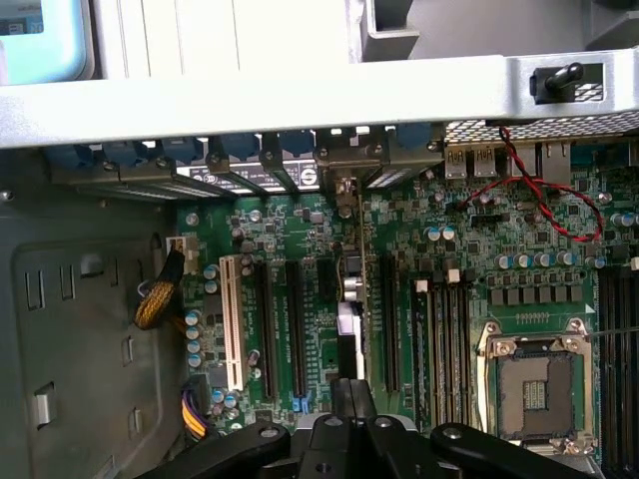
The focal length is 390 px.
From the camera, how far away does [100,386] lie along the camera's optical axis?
0.18 meters

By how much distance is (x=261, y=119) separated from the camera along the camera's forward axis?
0.348 feet

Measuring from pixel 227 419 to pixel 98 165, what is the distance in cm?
19.1

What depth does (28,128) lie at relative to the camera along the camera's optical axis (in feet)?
0.35

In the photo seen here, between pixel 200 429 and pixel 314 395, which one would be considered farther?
pixel 314 395

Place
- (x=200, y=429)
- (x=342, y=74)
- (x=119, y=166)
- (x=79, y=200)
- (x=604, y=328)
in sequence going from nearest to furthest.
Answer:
(x=342, y=74) → (x=119, y=166) → (x=79, y=200) → (x=200, y=429) → (x=604, y=328)

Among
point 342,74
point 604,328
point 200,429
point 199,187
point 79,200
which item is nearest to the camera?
point 342,74

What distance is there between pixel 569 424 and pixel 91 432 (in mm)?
285

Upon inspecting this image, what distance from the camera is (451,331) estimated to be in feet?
0.85

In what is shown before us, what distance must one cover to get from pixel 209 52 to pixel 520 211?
238 mm

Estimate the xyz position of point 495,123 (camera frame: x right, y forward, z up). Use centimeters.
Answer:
(5.7, 12.6, 3.9)

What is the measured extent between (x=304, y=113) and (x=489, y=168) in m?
0.17

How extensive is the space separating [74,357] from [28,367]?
2.5 cm

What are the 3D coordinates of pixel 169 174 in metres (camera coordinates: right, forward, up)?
(-0.057, 0.150, 0.027)

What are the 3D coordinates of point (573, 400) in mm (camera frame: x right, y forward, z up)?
(171, 261, -105)

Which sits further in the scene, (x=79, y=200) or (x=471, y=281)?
(x=471, y=281)

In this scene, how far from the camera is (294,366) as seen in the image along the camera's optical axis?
260 mm

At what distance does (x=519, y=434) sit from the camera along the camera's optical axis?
0.26m

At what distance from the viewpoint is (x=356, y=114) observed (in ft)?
0.35

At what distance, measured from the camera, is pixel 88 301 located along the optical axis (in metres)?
0.17

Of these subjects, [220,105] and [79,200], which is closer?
[220,105]

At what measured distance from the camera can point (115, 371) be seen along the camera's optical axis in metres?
0.19

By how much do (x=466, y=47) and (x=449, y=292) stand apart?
165 millimetres
